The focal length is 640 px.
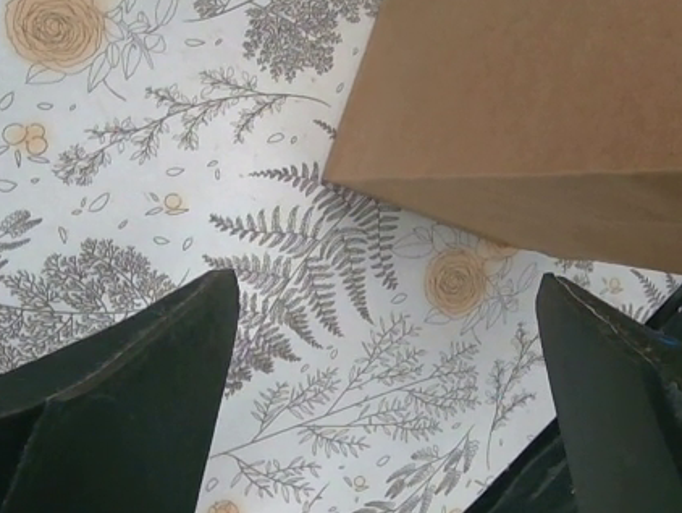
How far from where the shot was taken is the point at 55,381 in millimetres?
87

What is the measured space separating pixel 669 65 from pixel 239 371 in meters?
0.249

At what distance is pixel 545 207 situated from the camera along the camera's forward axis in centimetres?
20.9

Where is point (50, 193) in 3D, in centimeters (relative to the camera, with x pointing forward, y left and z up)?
(29.2, 12.9, 2.9)

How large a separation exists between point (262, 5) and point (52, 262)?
0.514 feet

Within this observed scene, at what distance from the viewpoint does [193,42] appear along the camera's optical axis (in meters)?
0.303

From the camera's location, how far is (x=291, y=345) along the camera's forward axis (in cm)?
33.4

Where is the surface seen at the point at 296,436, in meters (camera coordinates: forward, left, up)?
(0.339, 0.022, -0.093)

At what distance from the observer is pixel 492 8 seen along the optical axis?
0.720 ft

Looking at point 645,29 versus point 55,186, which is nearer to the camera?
point 645,29

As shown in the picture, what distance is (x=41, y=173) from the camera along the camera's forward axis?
289 millimetres

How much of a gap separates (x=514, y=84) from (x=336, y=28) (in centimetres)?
15.7

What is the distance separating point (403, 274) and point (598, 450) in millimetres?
245

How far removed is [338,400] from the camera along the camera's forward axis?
1.131 feet

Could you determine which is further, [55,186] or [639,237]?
[55,186]

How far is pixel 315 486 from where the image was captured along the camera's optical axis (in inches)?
13.60

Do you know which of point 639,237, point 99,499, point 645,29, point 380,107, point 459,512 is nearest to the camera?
point 99,499

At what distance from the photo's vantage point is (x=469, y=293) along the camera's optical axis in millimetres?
364

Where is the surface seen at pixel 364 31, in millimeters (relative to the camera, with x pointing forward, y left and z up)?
(330, -13, 120)

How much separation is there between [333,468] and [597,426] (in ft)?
0.851

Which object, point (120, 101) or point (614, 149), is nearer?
point (614, 149)

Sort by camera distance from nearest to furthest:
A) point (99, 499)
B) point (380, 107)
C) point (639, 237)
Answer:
1. point (99, 499)
2. point (639, 237)
3. point (380, 107)

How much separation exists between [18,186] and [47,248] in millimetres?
30
